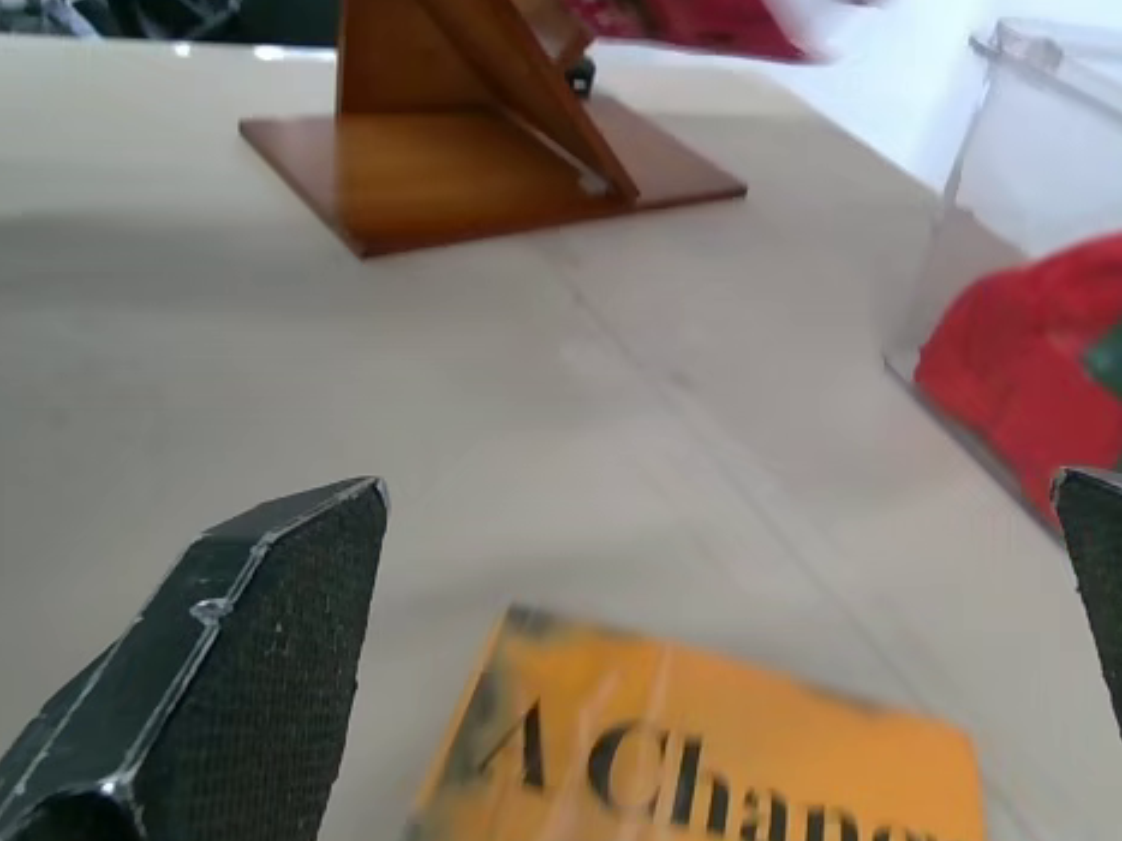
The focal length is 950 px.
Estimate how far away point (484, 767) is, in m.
0.260
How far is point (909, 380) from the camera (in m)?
0.514
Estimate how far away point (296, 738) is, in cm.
7.7
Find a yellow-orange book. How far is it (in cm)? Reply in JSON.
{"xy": [645, 808], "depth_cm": 25.8}
